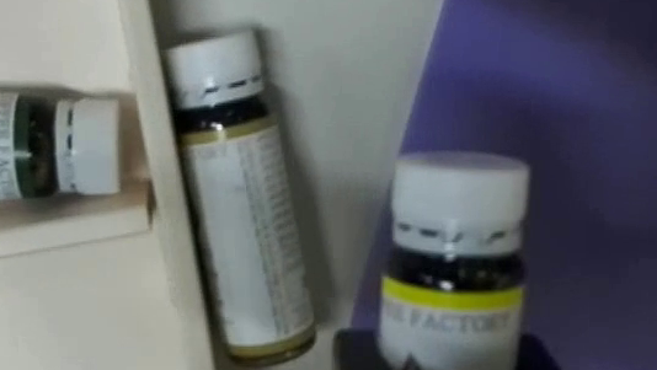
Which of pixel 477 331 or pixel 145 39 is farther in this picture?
pixel 145 39

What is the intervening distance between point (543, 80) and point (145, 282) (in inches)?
4.41

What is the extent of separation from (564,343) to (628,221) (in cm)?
3.7

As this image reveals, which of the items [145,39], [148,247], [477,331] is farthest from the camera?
[148,247]

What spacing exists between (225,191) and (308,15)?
0.050 meters

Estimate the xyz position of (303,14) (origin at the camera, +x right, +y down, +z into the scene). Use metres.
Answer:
(-0.006, -0.041, 0.225)

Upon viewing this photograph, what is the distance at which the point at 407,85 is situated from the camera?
9.13 inches

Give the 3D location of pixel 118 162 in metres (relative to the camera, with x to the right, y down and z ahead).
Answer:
(-0.047, -0.005, 0.203)

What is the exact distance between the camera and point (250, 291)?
0.212 metres

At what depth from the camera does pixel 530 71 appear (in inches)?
9.21

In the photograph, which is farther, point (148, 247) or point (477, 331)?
point (148, 247)

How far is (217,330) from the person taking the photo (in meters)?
0.225

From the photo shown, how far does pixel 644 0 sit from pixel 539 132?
0.131 feet

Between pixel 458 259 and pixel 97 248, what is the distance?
10.9 cm

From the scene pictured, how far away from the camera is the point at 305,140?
0.754 feet

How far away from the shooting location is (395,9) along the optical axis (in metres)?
0.229

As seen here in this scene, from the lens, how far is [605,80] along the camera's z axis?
23.7 cm

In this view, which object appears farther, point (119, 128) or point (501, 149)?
point (501, 149)

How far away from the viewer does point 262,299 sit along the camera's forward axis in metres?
0.212

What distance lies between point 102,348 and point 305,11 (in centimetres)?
9.8

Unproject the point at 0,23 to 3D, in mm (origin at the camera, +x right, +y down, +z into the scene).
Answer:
(-75, -37, 209)

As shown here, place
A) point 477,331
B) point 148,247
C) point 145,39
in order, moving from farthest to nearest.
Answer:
point 148,247 > point 145,39 > point 477,331

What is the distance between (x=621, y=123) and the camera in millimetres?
239
